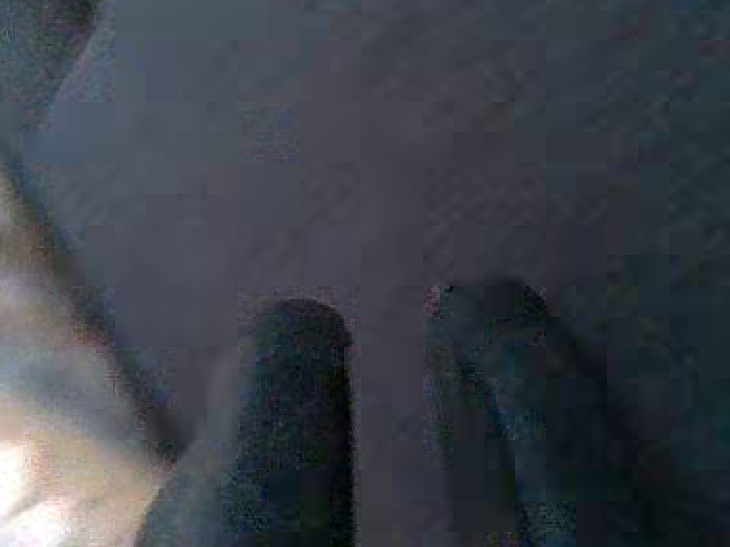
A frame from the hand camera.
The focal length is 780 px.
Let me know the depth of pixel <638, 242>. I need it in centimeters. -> 9.4 centimeters
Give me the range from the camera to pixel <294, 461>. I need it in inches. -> 2.4 inches
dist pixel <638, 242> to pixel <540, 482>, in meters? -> 0.044 meters
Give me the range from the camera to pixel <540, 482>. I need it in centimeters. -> 6.1 centimeters
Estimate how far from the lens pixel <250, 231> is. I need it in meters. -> 0.173 meters
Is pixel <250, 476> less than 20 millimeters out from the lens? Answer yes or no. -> No
